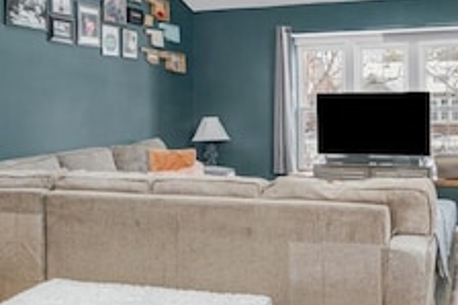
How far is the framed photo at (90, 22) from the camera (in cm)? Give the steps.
Endpoints: (89, 4), (89, 47)
True size ~ 35.3 cm
Size in pixels = 47 - 4 = 43 px
Focal length ~ 550 px
Depth = focal length * true size / size in pixels = 550 * 35.3 / 43 = 451.5 cm
